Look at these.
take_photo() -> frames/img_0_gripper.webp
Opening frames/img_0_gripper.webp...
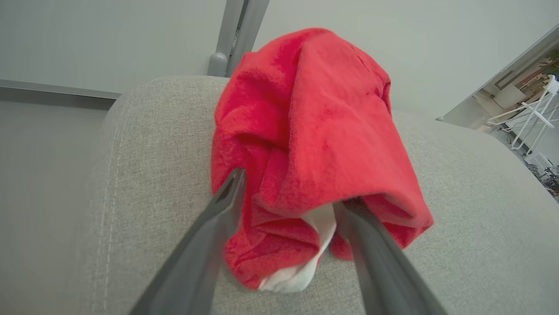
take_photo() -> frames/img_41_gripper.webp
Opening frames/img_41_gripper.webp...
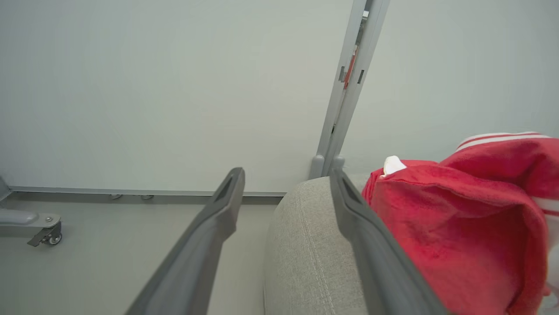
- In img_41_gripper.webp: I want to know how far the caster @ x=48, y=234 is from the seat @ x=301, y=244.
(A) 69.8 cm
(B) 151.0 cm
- A
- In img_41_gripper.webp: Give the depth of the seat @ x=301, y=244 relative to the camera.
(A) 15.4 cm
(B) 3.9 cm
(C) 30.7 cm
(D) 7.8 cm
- C
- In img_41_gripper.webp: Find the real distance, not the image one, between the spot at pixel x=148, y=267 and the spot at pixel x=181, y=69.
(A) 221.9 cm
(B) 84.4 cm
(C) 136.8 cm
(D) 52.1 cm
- D
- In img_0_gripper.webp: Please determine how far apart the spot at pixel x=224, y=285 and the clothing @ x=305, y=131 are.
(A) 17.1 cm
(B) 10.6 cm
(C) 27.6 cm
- B
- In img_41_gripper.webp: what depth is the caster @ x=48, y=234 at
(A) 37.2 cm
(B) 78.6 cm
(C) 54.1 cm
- C
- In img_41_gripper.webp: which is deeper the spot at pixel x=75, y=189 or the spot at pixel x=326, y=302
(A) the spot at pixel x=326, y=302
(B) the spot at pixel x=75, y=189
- B
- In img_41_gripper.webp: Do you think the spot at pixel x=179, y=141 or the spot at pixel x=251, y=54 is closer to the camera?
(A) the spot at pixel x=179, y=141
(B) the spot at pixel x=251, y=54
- B
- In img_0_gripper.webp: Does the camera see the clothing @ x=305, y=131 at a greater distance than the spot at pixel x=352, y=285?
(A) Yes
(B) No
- B
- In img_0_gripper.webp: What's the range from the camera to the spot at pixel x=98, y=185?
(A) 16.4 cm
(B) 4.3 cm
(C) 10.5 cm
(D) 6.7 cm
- A
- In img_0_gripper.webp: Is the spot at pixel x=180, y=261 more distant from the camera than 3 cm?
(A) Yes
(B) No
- A
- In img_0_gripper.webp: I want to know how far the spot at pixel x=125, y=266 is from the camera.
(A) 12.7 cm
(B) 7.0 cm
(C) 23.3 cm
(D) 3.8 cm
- A
